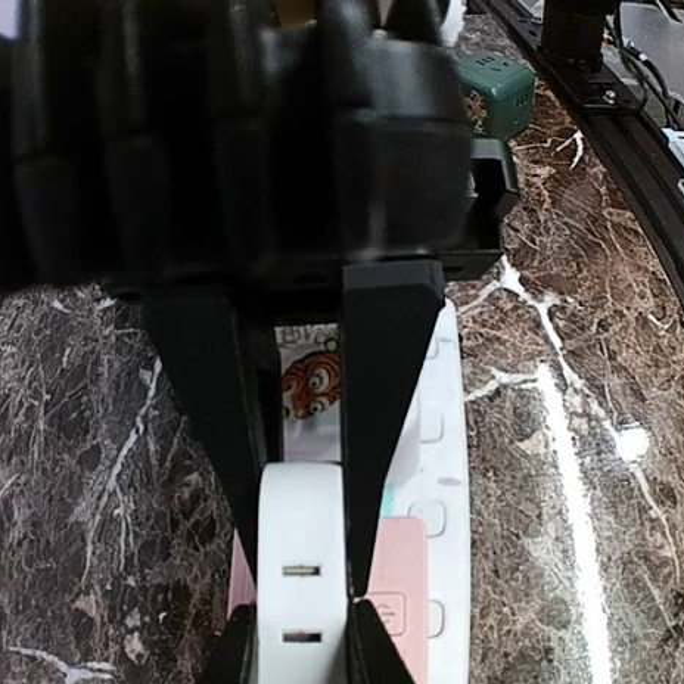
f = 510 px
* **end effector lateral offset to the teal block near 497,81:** right by 141 millimetres
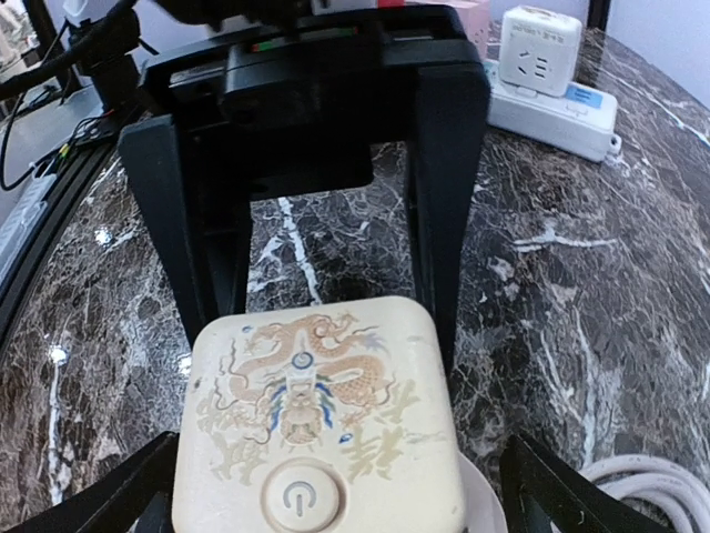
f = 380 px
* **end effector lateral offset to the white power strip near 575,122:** right by 164 millimetres
